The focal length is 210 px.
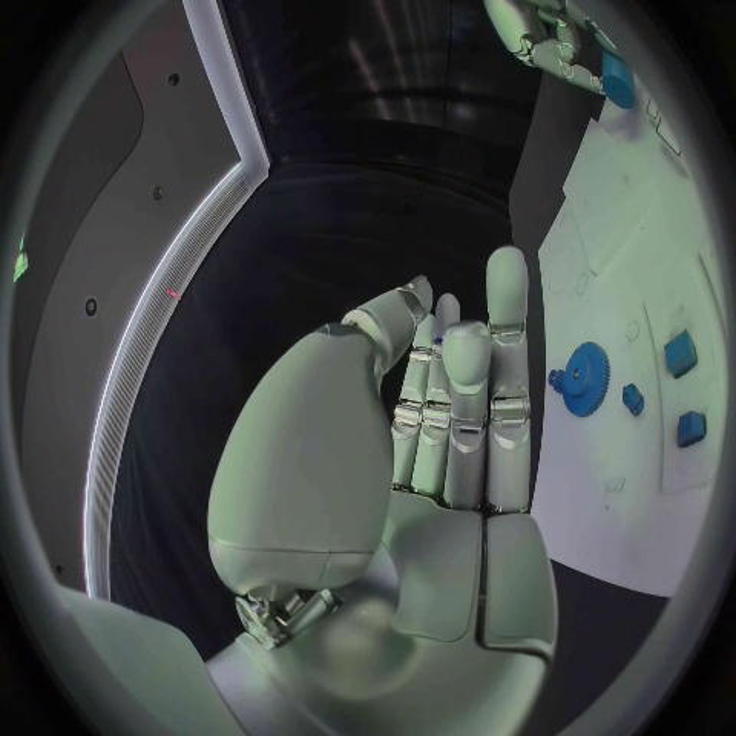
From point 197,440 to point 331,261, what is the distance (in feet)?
2.912

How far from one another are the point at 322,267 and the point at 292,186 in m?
0.734

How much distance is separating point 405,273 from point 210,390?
0.934 meters

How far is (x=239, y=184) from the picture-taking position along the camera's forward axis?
3.739 feet

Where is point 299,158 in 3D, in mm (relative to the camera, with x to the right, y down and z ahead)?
(-499, -1199, 1142)

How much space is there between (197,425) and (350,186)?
124.1cm

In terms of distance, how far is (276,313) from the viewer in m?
0.821

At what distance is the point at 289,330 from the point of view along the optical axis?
2.578 ft

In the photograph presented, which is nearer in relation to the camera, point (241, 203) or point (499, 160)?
point (499, 160)

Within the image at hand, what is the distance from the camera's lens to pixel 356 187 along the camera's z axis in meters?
0.960

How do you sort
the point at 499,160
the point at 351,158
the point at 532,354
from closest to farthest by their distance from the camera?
the point at 532,354 → the point at 499,160 → the point at 351,158

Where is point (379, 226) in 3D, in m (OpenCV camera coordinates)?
(0.043, -0.511, 0.847)

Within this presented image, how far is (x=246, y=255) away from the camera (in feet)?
3.260

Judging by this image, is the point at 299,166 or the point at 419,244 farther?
the point at 299,166

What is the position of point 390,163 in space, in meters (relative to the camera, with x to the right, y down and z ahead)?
(0.115, -0.931, 0.954)

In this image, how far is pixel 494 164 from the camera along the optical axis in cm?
68.9

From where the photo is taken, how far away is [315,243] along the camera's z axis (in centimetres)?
89.3

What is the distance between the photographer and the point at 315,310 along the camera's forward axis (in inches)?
30.97

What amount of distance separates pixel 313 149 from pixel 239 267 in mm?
797

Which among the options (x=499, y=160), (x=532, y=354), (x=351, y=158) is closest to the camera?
(x=532, y=354)

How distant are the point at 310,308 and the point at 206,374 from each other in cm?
58.4

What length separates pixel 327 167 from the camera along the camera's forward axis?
1086 mm

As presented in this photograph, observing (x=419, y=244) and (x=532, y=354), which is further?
(x=419, y=244)
